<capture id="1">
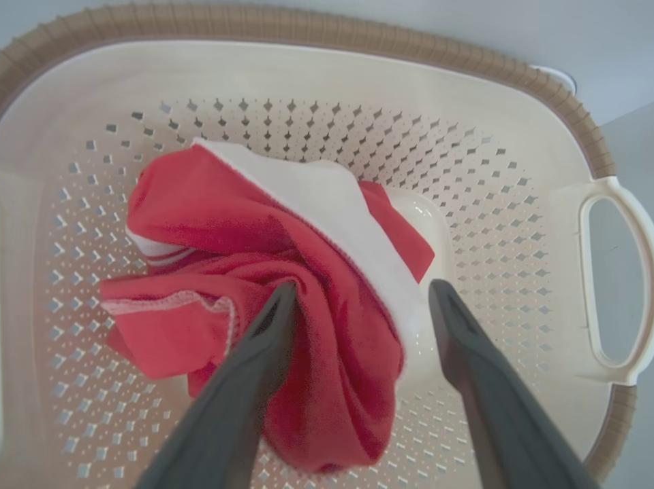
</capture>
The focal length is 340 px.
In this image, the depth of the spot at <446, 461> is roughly 20 cm.
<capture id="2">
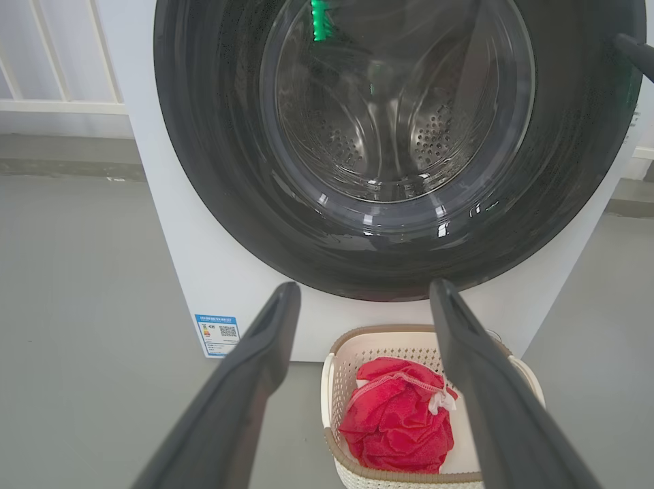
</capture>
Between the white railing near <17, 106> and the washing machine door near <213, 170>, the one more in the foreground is the washing machine door.
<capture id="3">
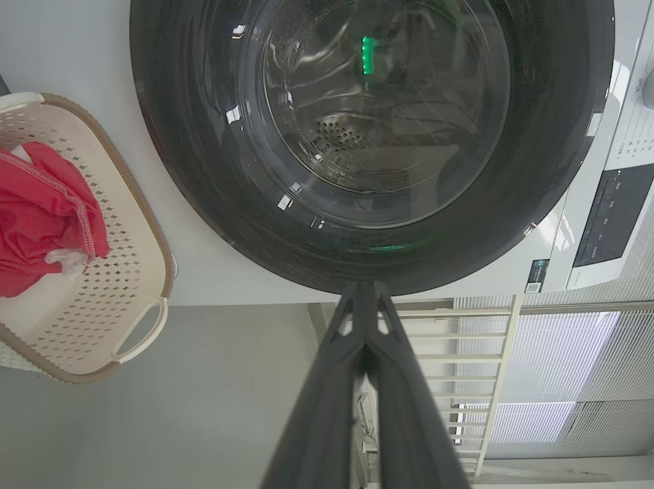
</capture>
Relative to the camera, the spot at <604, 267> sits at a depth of 46 cm.
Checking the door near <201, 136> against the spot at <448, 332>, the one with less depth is the door near <201, 136>.
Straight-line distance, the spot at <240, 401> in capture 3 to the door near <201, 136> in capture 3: 84 cm.
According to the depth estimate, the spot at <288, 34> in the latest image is 37 cm from the camera.
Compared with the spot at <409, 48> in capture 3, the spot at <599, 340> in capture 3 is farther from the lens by 96 cm.
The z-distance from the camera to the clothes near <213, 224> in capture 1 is 13 cm.
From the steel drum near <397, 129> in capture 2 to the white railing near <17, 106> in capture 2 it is 141 cm.
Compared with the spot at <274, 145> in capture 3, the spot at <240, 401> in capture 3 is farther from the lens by 55 cm.
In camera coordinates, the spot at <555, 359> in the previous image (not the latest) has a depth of 62 cm.
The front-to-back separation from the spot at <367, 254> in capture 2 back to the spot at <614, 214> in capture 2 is 70 cm.
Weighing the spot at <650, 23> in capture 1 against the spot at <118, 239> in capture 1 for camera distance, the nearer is the spot at <650, 23> in capture 1.
